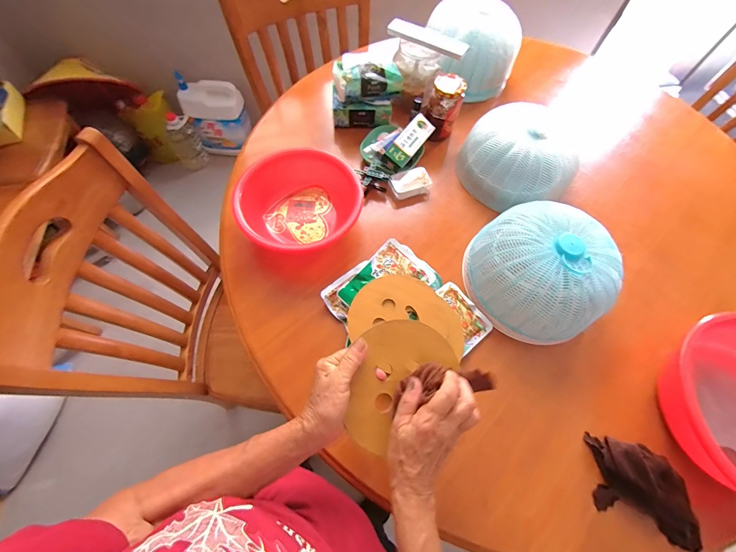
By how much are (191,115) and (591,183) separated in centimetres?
157.6

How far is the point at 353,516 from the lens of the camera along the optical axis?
39.1 cm

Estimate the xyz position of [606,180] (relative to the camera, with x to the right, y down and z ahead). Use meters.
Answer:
(0.521, -0.208, 0.700)

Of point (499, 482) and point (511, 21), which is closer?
point (499, 482)

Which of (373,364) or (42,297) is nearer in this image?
(373,364)

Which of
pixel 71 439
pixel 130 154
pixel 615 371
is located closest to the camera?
pixel 615 371

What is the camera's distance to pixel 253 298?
0.572m

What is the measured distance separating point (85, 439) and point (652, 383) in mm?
1574

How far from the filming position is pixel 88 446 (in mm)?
1088

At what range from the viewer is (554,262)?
0.484 metres

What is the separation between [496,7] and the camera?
0.730 metres

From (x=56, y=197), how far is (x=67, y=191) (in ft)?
0.068

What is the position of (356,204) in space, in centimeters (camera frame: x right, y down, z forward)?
(-2.0, -13.0, 57.9)

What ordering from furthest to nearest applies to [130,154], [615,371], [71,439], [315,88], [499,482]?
1. [130,154]
2. [71,439]
3. [315,88]
4. [615,371]
5. [499,482]

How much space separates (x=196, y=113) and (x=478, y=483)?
1.712 metres

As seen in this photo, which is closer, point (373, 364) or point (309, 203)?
point (373, 364)

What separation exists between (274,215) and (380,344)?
38.0 cm

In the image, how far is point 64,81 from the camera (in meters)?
1.230

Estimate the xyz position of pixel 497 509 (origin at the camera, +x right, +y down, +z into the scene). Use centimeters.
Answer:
(18.5, 33.3, 45.8)

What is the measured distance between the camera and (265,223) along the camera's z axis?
61.5cm

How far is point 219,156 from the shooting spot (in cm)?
161.8

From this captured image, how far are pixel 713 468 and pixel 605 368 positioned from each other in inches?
6.50

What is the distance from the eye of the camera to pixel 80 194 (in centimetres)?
53.3
